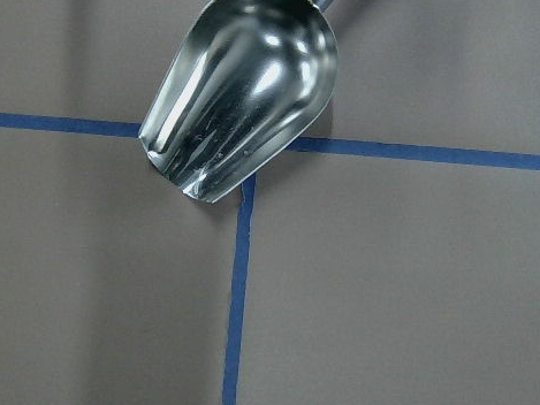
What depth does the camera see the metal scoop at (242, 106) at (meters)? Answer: about 0.344 m
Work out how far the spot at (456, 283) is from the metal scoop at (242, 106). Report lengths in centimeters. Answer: about 18.6 cm
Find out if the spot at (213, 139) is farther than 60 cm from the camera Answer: no
